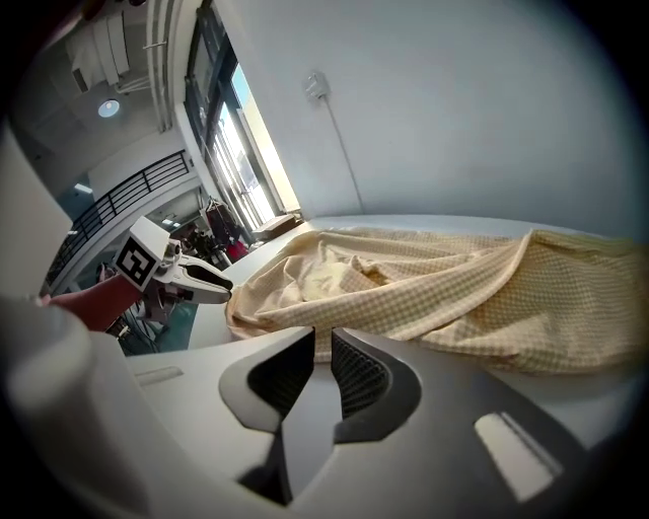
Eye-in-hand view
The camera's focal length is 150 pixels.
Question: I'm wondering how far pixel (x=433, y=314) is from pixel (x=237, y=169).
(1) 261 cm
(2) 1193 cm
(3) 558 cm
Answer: 1

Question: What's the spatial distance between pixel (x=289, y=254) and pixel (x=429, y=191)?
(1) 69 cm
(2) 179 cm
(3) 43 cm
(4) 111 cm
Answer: 3

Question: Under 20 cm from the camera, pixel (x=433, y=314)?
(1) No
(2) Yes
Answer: 2

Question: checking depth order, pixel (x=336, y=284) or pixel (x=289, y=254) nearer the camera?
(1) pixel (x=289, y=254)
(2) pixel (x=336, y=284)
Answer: 2

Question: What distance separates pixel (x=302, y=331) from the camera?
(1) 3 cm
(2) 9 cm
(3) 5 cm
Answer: 2

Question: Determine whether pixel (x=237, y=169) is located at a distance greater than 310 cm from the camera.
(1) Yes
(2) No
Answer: 2

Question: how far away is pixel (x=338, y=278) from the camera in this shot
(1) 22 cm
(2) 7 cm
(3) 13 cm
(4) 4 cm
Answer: 1

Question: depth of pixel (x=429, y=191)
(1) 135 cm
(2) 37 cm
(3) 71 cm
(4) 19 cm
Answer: 2

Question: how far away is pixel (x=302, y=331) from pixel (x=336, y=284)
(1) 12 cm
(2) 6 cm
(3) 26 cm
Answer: 1

